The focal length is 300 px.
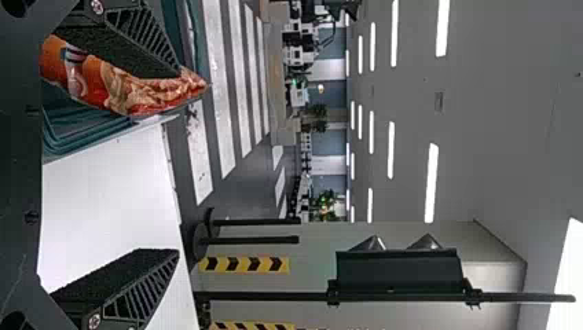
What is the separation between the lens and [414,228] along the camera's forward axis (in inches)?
118.82

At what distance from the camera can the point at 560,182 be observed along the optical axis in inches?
78.42

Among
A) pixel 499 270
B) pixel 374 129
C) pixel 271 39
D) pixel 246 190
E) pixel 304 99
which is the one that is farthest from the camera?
pixel 304 99

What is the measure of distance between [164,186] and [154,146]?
3.57 inches

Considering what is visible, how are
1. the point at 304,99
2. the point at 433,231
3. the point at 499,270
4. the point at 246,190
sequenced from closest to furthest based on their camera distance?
1. the point at 499,270
2. the point at 433,231
3. the point at 246,190
4. the point at 304,99

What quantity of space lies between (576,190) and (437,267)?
1060mm

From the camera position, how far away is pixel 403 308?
2565 millimetres

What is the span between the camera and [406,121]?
542.5 cm

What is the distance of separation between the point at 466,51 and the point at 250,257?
3.09 metres

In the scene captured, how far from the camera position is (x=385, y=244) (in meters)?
2.75

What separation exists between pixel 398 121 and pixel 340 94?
27.403 ft

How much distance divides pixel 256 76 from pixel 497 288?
4498mm

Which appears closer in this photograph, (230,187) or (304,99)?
(230,187)

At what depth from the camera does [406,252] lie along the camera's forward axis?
1.76 m

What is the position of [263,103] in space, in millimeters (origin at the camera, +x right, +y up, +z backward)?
(-553, 1169, -5828)

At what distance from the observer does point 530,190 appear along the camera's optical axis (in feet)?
7.50

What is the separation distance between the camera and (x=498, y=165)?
2673 mm

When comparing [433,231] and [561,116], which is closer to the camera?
[561,116]

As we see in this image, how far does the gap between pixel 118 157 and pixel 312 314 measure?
256.7 cm

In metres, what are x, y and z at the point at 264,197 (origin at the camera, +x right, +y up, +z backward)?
(-0.526, -0.659, -5.837)

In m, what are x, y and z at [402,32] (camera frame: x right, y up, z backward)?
(2.048, 2.438, -5.494)

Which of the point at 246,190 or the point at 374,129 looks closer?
the point at 246,190

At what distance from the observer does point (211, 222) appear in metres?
2.88
